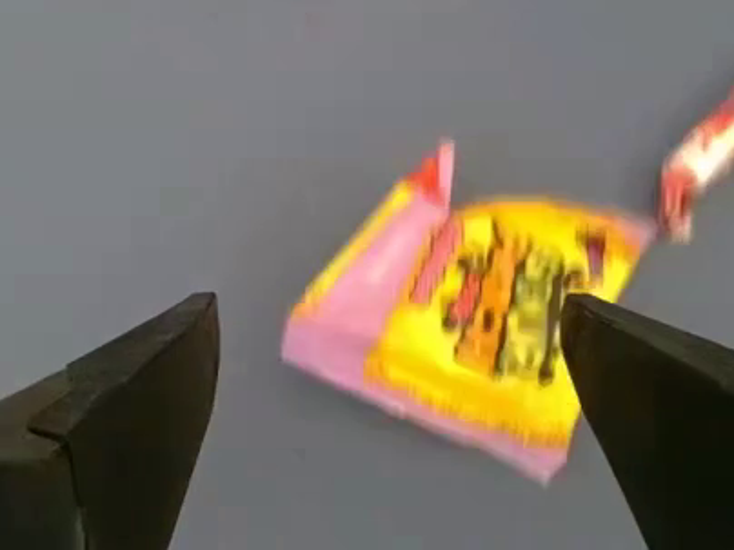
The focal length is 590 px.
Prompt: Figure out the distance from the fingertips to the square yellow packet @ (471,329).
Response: About 4.0 cm straight-line.

